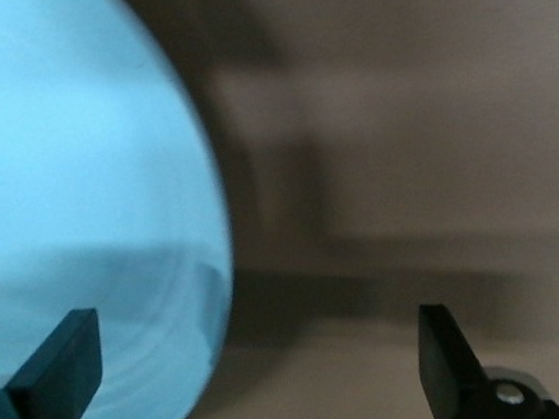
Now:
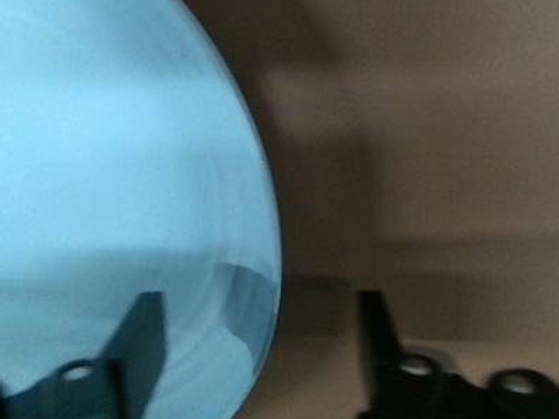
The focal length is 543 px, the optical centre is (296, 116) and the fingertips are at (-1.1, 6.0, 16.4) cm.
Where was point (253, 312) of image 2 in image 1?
[209, 309]
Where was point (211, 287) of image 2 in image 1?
[170, 286]
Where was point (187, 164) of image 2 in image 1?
[145, 168]
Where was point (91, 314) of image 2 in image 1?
[55, 314]
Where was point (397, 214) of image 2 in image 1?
[354, 212]
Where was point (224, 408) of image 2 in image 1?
[181, 406]
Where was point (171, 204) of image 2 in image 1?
[130, 207]
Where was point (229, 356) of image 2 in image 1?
[187, 353]
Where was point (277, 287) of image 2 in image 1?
[230, 286]
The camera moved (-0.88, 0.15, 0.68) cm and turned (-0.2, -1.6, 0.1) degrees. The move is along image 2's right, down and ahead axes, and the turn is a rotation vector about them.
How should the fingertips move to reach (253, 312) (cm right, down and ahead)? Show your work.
Match in image 1: (209, 309)
Lens distortion: small
Without the rotation = (209, 309) rotated by (0.2, 1.6, -0.1) degrees = (225, 306)
Shift in x = 225 - 253 = -28 px
Pixels from centre = 225 - 296 = -71 px
Depth = (focal length · move right - pixels from centre · move ahead) / shift = (543 · (-0.88) - (-71) · 0.68) / (-28) = (-477.84 - (-48.28)) / (-28) = -429.56 / (-28) = 15.3 cm
Right of the camera = (x - centre x) · depth / focal length = (253 - 296) · 15.3 / 543 = -1.2 cm
Down from the camera = (y - centre y) · depth / focal length = (312 - 116) · 15.3 / 543 = 5.5 cm
Offset = (right, down, depth) - fingertips = (-1.2, 5.5, 15.3) - (-1.1, 6.0, 16.4) = (-0.1, -0.5, -1.1) cm
Would the fingertips close on that exact spot? yes
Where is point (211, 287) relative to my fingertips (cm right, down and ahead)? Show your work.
Match in image 1: (170, 286)
Lens distortion: small
Without the rotation = (170, 286) rotated by (0.2, 1.6, -0.1) degrees = (186, 283)
Shift in x = 186 - 211 = -25 px
Pixels from centre = 186 - 296 = -110 px
Depth = (focal length · move right - pixels from centre · move ahead) / shift = (543 · (-0.88) - (-110) · 0.68) / (-25) = (-477.84 - (-74.8)) / (-25) = -403.04 / (-25) = 16.1 cm
Right of the camera = (x - centre x) · depth / focal length = (211 - 296) · 16.1 / 543 = -2.5 cm
Down from the camera = (y - centre y) · depth / focal length = (287 - 116) · 16.1 / 543 = 5.1 cm
Offset = (right, down, depth) - fingertips = (-2.5, 5.1, 16.1) - (-1.1, 6.0, 16.4) = (-1.4, -0.9, -0.3) cm
Would the fingertips close on that exact spot? yes
